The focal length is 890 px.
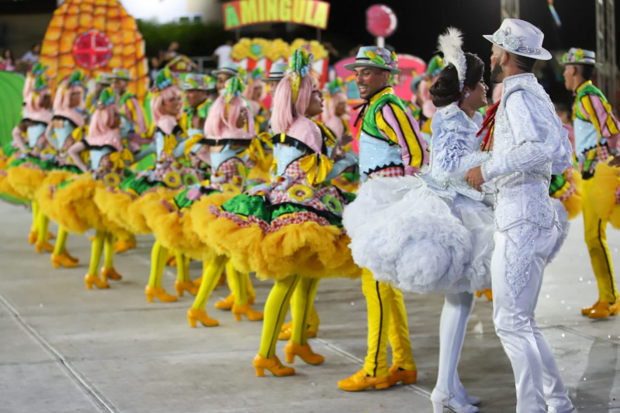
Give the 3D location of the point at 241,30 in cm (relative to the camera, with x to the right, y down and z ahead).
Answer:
(-205, -531, 2667)

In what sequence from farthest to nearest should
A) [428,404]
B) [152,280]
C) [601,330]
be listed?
[152,280]
[601,330]
[428,404]

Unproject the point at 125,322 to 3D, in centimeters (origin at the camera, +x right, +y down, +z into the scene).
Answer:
(-155, 97, 740)

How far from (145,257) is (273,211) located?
585cm

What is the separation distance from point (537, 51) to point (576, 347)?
293 centimetres

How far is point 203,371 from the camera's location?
5823 millimetres

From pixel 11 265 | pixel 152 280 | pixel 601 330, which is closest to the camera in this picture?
pixel 601 330

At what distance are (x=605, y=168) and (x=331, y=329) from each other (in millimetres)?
2468

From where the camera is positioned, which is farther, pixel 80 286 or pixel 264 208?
pixel 80 286

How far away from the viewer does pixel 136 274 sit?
32.5 feet

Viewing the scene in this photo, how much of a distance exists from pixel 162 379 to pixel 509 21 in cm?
310

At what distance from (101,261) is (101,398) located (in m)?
5.89

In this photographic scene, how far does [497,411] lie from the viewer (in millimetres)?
4871

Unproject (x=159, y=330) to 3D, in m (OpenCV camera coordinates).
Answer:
(-1.21, 1.00, 7.08)

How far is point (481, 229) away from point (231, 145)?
125 inches

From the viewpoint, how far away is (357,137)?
5469 millimetres

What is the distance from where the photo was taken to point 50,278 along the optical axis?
31.4ft

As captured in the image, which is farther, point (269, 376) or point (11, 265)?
point (11, 265)

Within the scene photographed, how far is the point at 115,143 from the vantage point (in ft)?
29.1

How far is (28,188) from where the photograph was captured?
10.6 meters

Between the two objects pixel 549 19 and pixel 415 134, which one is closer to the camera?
pixel 415 134

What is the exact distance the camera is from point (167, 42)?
2638 centimetres

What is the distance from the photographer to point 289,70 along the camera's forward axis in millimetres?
5805
